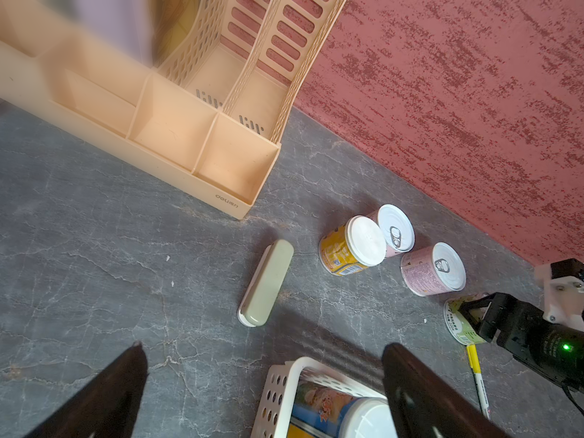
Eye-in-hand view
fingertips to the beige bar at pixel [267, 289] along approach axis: 15.9 cm
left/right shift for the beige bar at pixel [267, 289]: right 0.4 cm
